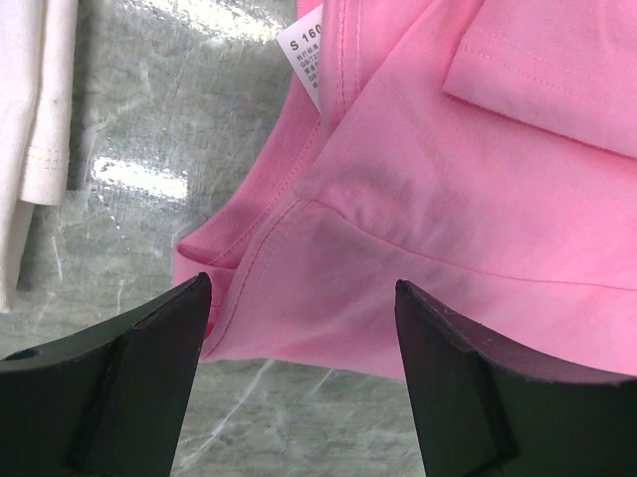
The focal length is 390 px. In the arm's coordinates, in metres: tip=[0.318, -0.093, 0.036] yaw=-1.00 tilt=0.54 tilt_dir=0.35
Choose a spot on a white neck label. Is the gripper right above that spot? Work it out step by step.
White neck label: at (307, 55)
Spot straight below the gripper: (299, 277)
Offset right in the image ~ 0.004 m
Offset up in the image ~ 0.083 m
Image right, in the arm's axes = (cos(yaw), sin(yaw)) = (cos(-1.00), sin(-1.00)) = (0.540, -0.841)
Image up, in the arm's axes = (-sin(yaw), cos(yaw)) = (0.841, 0.540)
Move = offset right * image right + offset up * image up = 0.004 * (0.540, -0.841) + 0.083 * (0.841, 0.540) = (0.072, 0.041) m
New position = tip + move = (0.318, -0.093) + (0.072, 0.041) = (0.390, -0.052) m
Distance to move = sqrt(0.072**2 + 0.041**2) = 0.083 m
Lined up (within 0.02 m)? 0.083 >= 0.02, so no
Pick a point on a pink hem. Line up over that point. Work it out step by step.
Pink hem: at (453, 288)
Spot straight below the gripper: (299, 277)
Offset right in the image ~ 0.067 m
Offset up in the image ~ -0.009 m
Image right, in the arm's axes = (cos(yaw), sin(yaw)) = (cos(-1.00), sin(-1.00)) = (0.540, -0.841)
Image up, in the arm's axes = (-sin(yaw), cos(yaw)) = (0.841, 0.540)
Move = offset right * image right + offset up * image up = 0.067 * (0.540, -0.841) + (-0.009) * (0.841, 0.540) = (0.029, -0.061) m
New position = tip + move = (0.318, -0.093) + (0.029, -0.061) = (0.347, -0.154) m
Distance to move = sqrt(0.029**2 + (-0.061)**2) = 0.068 m
Already lined up (within 0.02 m)? 0.068 >= 0.02, so no
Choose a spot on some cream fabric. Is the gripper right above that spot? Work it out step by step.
Cream fabric: at (40, 99)
Spot straight below the gripper: (299, 277)
Offset right in the image ~ -0.085 m
Offset up in the image ~ 0.068 m
Image right, in the arm's axes = (cos(yaw), sin(yaw)) = (cos(-1.00), sin(-1.00)) = (0.540, -0.841)
Image up, in the arm's axes = (-sin(yaw), cos(yaw)) = (0.841, 0.540)
Move = offset right * image right + offset up * image up = -0.085 * (0.540, -0.841) + 0.068 * (0.841, 0.540) = (0.011, 0.108) m
New position = tip + move = (0.318, -0.093) + (0.011, 0.108) = (0.329, 0.015) m
Distance to move = sqrt(0.011**2 + 0.108**2) = 0.109 m
Lined up (within 0.02 m)? 0.109 >= 0.02, so no
